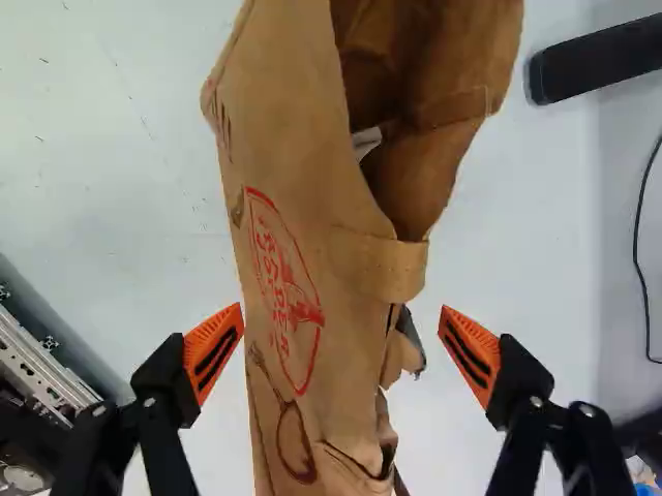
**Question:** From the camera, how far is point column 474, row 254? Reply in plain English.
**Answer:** The estimated depth of point column 474, row 254 from the camera is 15.3 inches.

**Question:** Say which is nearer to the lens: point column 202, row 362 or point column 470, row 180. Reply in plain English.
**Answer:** Checking point column 202, row 362 against point column 470, row 180, the one with less depth is point column 202, row 362.

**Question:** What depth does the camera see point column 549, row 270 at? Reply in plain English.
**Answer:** In camera coordinates, point column 549, row 270 has a depth of 16.1 inches.

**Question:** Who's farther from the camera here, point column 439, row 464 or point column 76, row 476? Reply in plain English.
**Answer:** Between point column 439, row 464 and point column 76, row 476, the one lying at greater depth is point column 439, row 464.

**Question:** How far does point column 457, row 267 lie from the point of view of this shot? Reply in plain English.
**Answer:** Point column 457, row 267 is at a depth of 15.6 inches.

